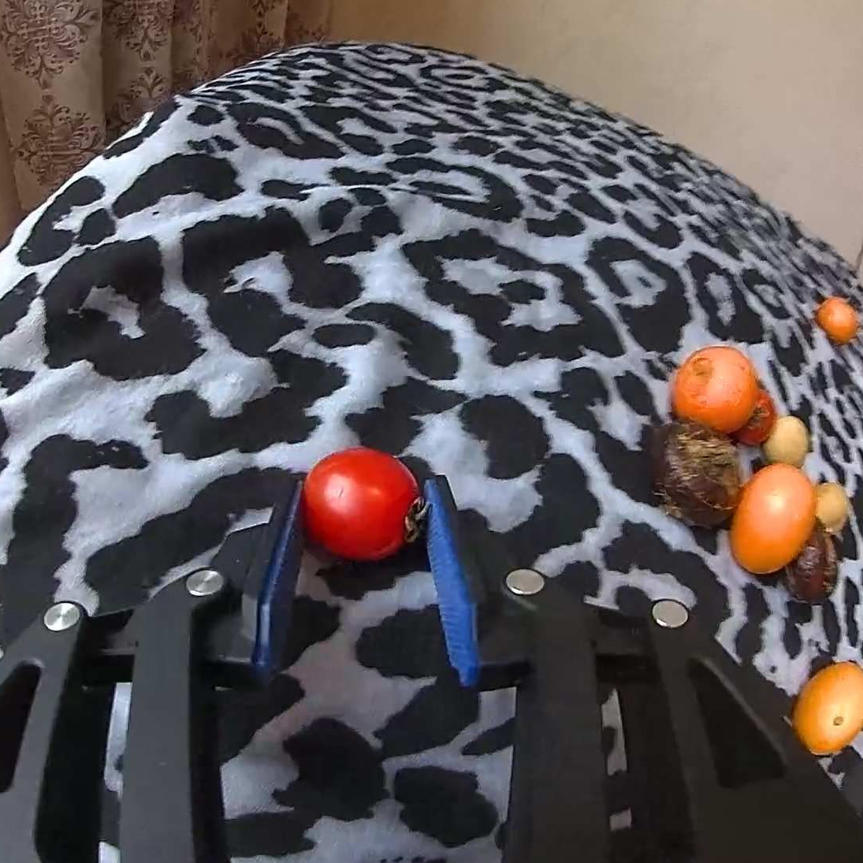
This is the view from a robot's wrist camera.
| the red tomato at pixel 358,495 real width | 3 cm |
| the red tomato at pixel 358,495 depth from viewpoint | 11 cm |
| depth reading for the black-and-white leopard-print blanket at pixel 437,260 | 20 cm |
